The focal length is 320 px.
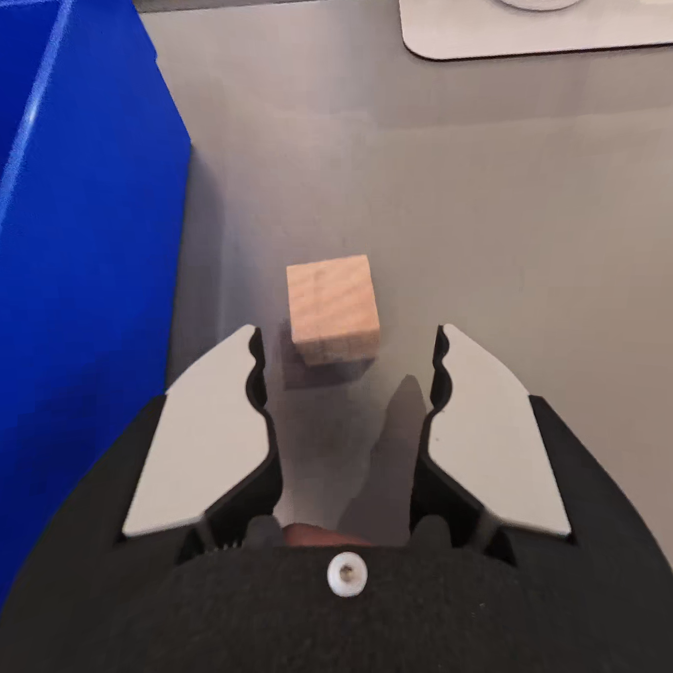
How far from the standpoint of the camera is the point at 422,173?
0.217 metres

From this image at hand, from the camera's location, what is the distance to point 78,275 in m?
0.120

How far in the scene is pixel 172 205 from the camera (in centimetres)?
20.4

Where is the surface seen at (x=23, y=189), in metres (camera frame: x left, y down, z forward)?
(0.091, -0.042, 0.102)

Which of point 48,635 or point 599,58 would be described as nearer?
point 48,635

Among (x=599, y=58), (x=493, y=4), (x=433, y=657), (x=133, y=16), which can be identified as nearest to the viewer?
(x=433, y=657)

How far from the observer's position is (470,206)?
204 mm

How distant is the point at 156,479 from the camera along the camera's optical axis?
6.8 cm

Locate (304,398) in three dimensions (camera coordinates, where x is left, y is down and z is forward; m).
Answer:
(0.016, 0.033, 0.171)

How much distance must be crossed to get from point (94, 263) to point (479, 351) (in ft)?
0.475

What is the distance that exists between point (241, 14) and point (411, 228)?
26.8cm

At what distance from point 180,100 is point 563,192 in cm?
28.7

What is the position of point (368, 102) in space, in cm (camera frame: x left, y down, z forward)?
(-2.5, -17.3, 24.7)

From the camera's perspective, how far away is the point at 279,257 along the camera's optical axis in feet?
0.670

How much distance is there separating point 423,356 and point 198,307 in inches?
5.24

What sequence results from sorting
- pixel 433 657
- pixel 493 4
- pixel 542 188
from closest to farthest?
1. pixel 433 657
2. pixel 542 188
3. pixel 493 4

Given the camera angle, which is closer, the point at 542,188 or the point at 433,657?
the point at 433,657

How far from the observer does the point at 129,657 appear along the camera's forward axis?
4.1 centimetres

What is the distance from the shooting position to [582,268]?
181mm

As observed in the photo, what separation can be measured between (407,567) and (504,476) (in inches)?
1.19

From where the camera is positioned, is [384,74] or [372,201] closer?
[372,201]

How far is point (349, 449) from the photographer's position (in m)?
0.159

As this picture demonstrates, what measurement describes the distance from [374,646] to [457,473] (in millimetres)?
35
